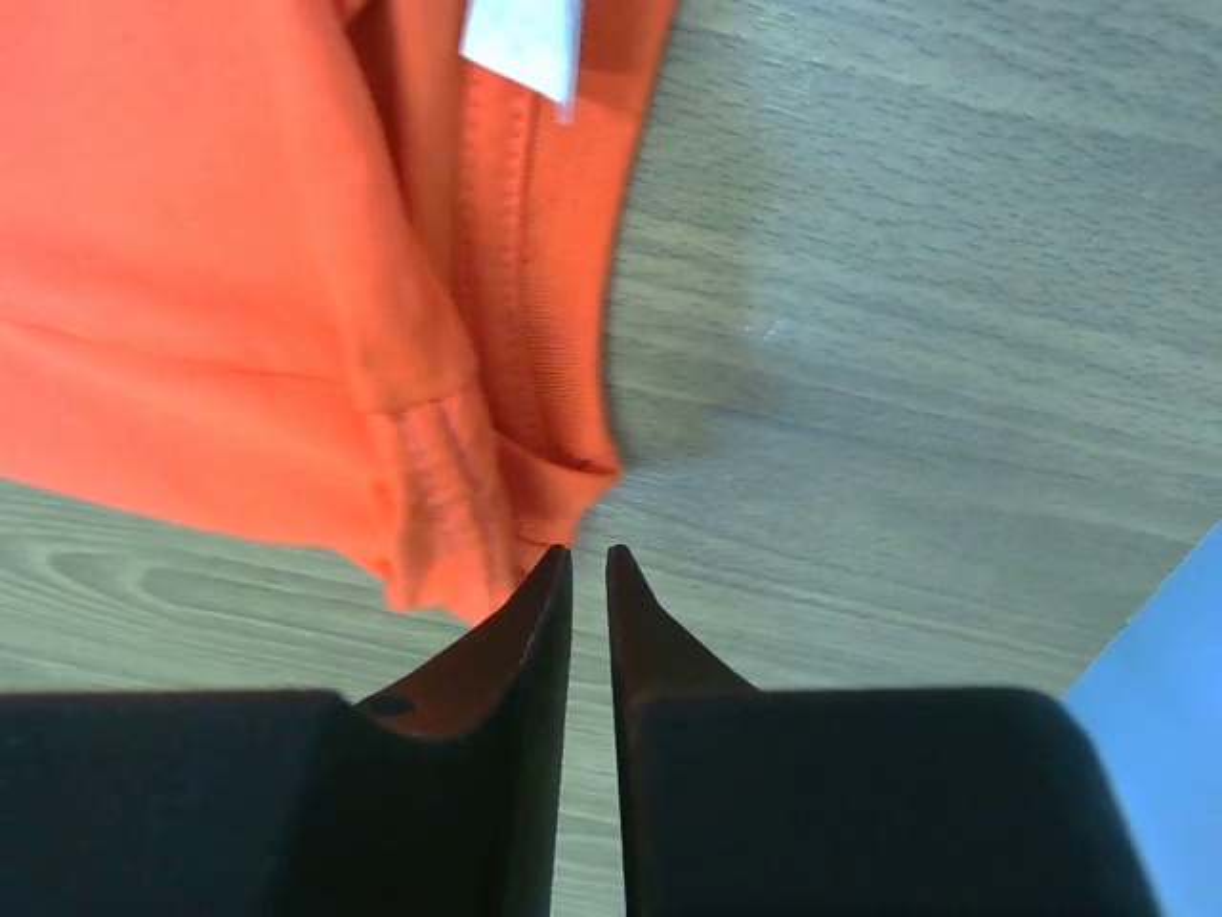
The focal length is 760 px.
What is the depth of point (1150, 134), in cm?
12.7
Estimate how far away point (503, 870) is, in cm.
6.3
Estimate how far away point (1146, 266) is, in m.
0.139
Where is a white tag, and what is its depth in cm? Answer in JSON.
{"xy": [527, 39], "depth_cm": 11.8}
